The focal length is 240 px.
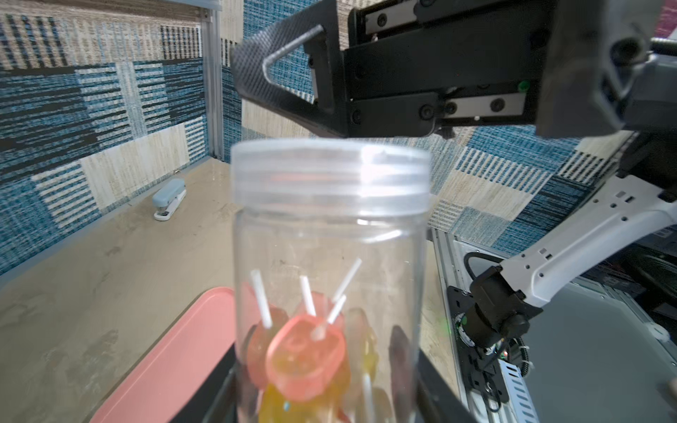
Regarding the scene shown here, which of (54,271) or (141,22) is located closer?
(54,271)

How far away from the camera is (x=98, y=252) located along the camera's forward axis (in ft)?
1.381

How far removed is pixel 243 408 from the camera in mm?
65

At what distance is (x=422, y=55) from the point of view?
112 millimetres

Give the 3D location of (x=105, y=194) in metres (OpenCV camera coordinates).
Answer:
(-0.466, -0.021, 0.497)

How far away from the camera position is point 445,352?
416mm

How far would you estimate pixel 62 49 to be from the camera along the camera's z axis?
0.365 metres

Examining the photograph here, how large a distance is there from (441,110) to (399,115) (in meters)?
0.020

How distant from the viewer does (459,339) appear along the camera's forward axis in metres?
0.432

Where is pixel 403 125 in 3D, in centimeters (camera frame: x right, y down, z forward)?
(4.0, -3.9, 12.4)

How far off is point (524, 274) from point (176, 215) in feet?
2.153

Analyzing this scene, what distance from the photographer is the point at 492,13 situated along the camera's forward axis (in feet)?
0.315

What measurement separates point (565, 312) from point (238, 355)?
0.790 metres

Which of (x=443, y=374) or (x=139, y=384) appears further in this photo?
(x=443, y=374)

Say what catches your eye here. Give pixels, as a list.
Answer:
- candies (305,362)

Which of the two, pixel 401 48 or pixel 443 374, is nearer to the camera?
pixel 401 48

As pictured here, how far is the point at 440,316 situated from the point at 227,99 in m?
0.741

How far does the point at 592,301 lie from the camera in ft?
1.997
